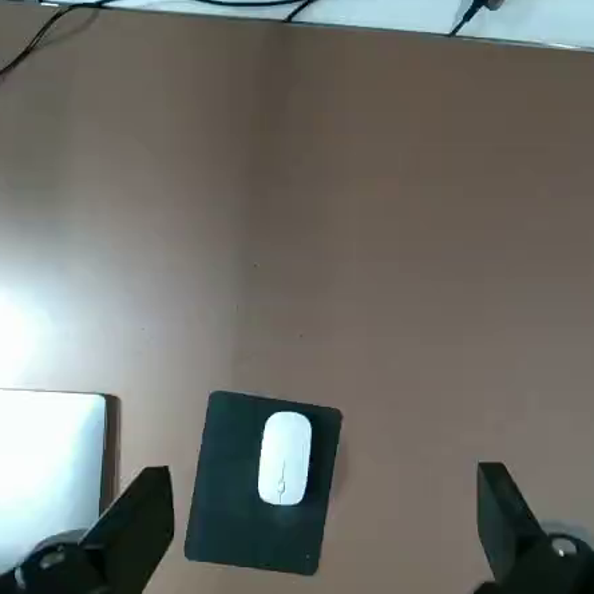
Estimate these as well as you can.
The width of the white mouse seen at (285, 444) is 2.3 inches.
